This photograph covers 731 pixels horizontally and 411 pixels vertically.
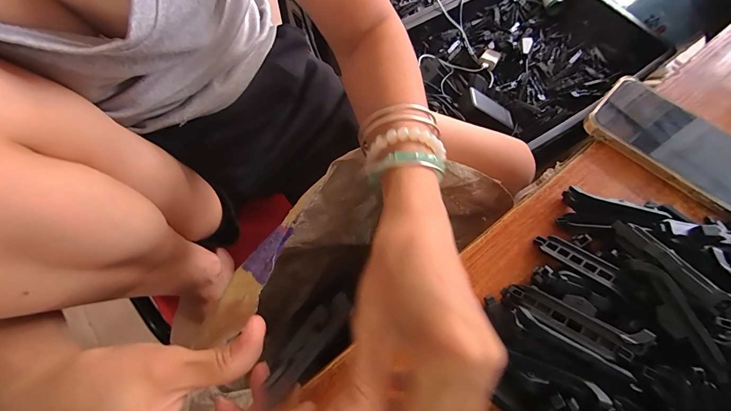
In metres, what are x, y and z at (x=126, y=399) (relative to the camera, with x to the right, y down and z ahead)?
(-0.106, 0.086, 0.147)

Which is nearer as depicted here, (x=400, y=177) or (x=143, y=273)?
(x=400, y=177)

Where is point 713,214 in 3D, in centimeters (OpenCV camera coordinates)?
(28.9, 0.7, 27.7)

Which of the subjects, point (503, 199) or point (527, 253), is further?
point (503, 199)

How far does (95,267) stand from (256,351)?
11.8cm

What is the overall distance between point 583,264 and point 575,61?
2.605 ft

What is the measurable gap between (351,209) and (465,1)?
0.752 m

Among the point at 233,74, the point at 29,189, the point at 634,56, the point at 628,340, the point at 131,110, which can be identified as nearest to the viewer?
the point at 29,189

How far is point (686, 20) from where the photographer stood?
799mm

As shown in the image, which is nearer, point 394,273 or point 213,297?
point 394,273

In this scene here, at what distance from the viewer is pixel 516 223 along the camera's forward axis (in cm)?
27.2

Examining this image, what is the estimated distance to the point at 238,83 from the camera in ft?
1.014

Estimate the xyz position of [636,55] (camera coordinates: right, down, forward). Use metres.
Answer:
(0.671, -0.371, 0.826)

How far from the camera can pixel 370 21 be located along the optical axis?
26.3cm

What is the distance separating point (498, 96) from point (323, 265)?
21.11 inches

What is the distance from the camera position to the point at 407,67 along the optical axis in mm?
258

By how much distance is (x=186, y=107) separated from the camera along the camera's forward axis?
28.9 cm

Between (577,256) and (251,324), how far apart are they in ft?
0.743

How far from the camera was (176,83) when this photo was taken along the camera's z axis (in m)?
0.263

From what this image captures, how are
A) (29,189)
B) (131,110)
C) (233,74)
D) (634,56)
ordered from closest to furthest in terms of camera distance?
(29,189) < (131,110) < (233,74) < (634,56)

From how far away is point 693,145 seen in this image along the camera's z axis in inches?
12.14

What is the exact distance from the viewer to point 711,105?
1.110 ft

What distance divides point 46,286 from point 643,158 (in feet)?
1.444
